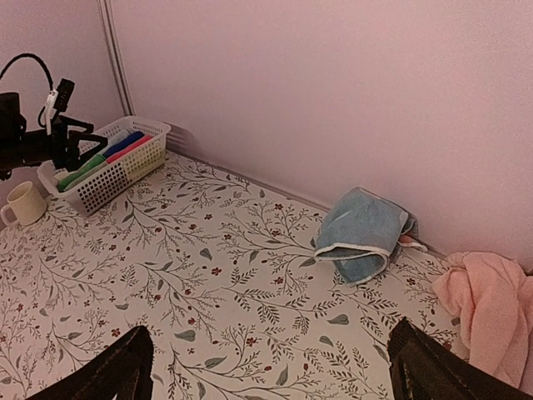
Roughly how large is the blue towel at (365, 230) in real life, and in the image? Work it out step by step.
Actual size ≈ 14.5 cm
Endpoints: (334, 265), (391, 202)
Size in pixels = √((391 - 334)² + (265 - 202)²) = 85 px
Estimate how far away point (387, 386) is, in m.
0.293
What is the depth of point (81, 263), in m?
0.483
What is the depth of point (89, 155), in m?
0.430
